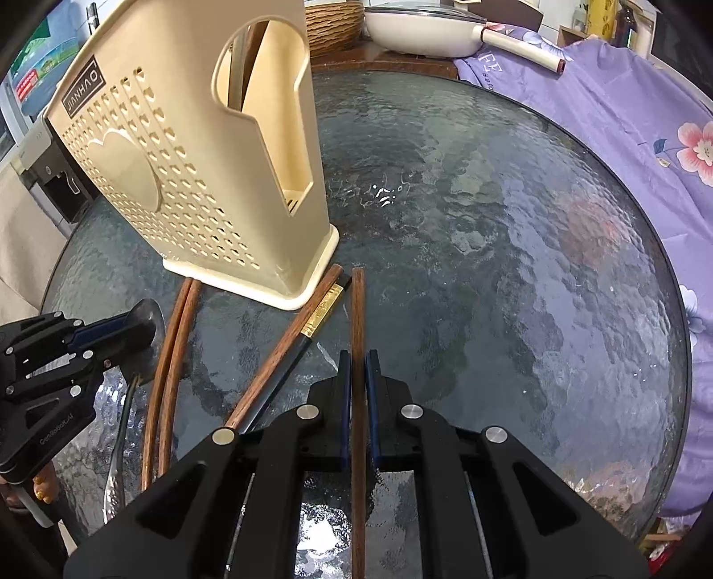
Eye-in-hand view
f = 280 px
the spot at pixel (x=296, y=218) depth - 11.6 cm
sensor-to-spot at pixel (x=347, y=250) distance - 17.1 cm
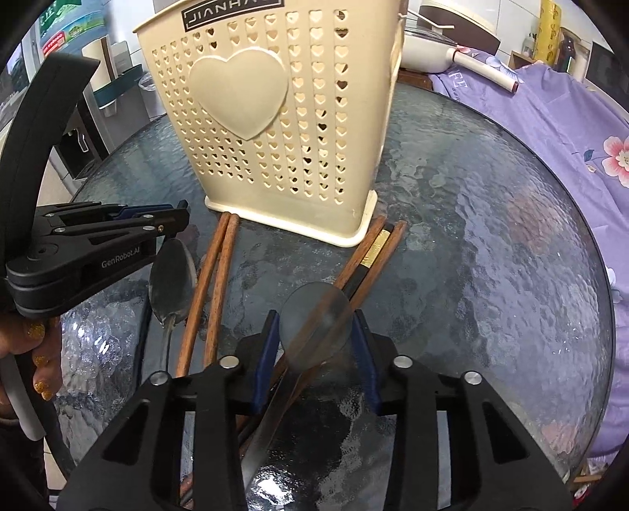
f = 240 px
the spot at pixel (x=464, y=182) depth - 20.2 cm
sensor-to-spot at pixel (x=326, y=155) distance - 10.8 cm
